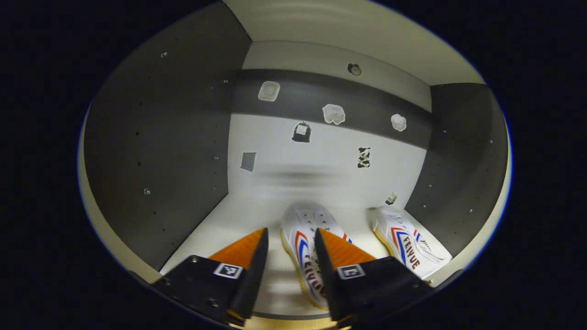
the spot at pixel [245, 222] distance from lens ... 215 millimeters
the spot at pixel [369, 150] distance from viewpoint ... 254 millimeters
the shelf at [219, 228] camera range ... 184 millimeters
